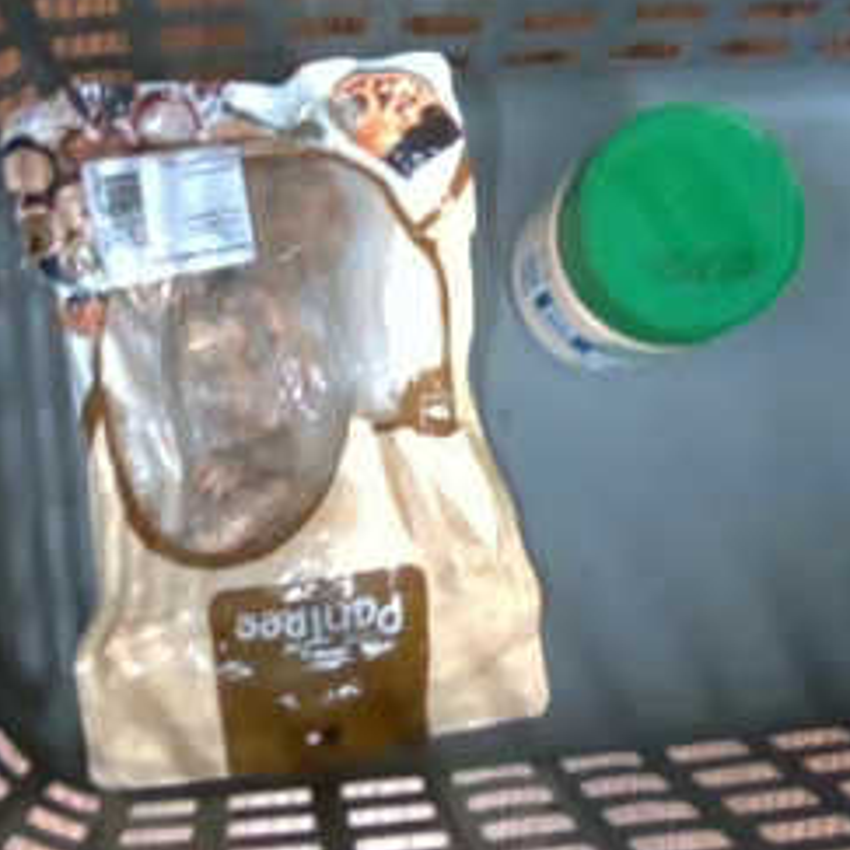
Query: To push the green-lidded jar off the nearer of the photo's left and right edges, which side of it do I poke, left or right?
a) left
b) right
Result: a
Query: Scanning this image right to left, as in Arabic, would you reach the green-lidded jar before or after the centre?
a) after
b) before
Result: b
